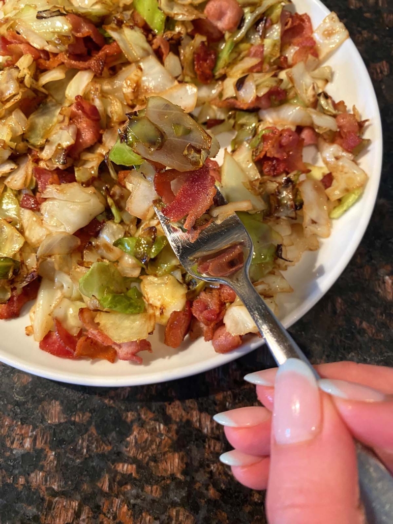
Measured from the camera, the green cabbage piece at 112,289 is 23cm away.
Measured from the camera, the crispy bacon strip at 186,194 is 19cm away.
Measured from the camera, the white cabbage piece at 70,206 is 23cm away.
Measured from the camera, the bacon bit at 84,64 is 25cm away.
